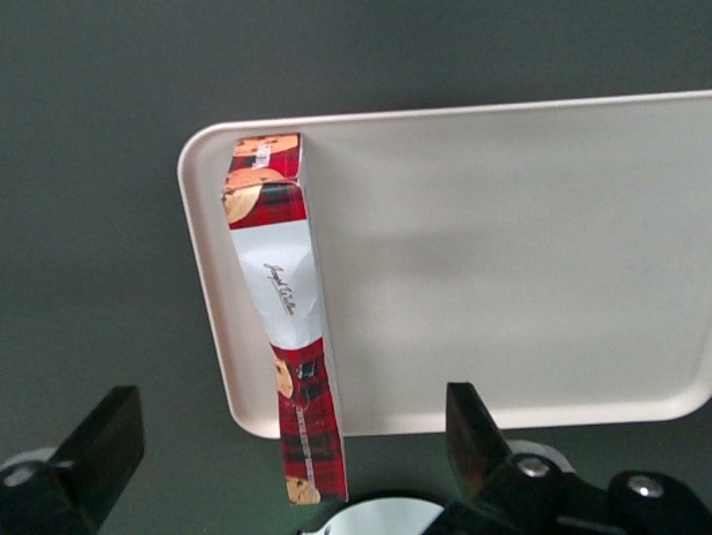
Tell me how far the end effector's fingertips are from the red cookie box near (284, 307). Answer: The fingertips are 113 mm from the red cookie box near (284, 307).
